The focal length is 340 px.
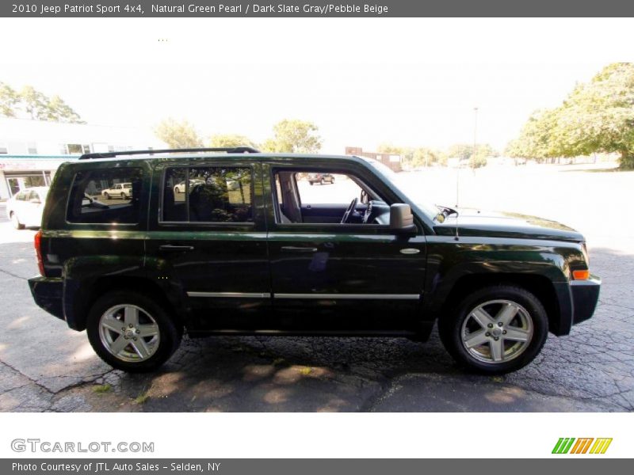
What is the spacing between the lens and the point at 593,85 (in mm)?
34125

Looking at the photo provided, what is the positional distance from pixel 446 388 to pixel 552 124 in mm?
64274

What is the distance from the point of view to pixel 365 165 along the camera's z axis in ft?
9.45

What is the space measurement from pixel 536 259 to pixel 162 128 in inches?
2468

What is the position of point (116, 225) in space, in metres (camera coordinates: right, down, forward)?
(-1.74, -0.11, 2.93)

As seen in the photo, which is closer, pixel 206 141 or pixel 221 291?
pixel 221 291

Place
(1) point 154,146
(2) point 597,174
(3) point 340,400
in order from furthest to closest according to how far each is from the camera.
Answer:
(1) point 154,146
(2) point 597,174
(3) point 340,400

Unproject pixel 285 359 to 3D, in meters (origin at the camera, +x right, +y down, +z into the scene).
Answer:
(-0.30, 1.17, 3.25)

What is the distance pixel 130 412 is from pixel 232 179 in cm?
199

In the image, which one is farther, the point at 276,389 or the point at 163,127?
the point at 163,127

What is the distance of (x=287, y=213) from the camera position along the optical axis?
3477mm

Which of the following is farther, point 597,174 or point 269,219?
point 597,174

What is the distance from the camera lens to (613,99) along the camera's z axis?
31828 millimetres

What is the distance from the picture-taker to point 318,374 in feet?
9.85

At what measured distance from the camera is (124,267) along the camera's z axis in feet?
9.43

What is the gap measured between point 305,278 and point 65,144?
40.2 metres

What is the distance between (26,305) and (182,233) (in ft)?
12.1

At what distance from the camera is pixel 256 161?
287 centimetres

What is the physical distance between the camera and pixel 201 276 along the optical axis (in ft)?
9.42

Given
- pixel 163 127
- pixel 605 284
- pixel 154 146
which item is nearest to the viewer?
pixel 605 284

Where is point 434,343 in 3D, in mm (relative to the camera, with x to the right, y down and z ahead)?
(1211, 1097, 3488)

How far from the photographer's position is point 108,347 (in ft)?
10.1

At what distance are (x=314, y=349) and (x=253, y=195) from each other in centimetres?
166
